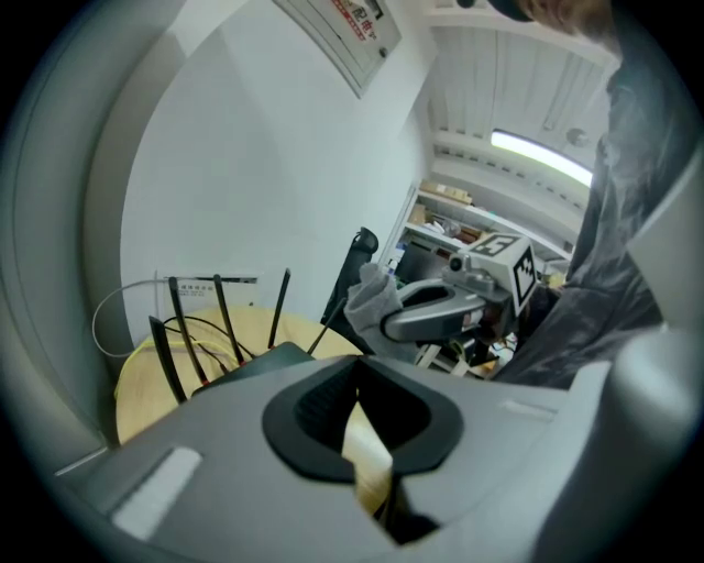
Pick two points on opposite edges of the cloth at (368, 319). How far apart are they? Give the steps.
True span ≈ 4.5 cm
Edge pixels: (351, 326), (398, 310)
Span in the image = √((398 − 351)² + (326 − 310)²) = 50 px
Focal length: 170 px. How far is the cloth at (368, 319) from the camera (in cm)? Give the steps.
Distance = focal length × true span ÷ span in the image = 170 × 4.5 ÷ 50 = 15.3 cm
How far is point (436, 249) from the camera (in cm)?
204.3
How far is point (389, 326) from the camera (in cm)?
13.8
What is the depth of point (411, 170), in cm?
145.4
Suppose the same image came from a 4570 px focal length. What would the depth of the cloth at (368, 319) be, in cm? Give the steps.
Distance = focal length × true span ÷ span in the image = 4570 × 4.5 ÷ 50 = 411.3 cm
